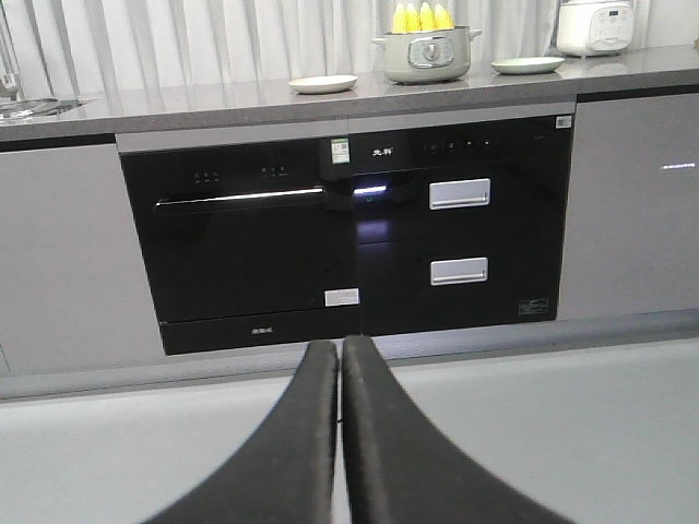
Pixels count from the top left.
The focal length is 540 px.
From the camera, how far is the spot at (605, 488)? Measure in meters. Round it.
1.17
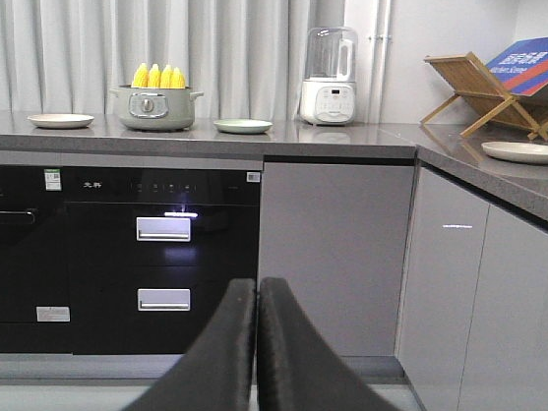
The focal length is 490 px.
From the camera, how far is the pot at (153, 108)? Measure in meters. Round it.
1.47
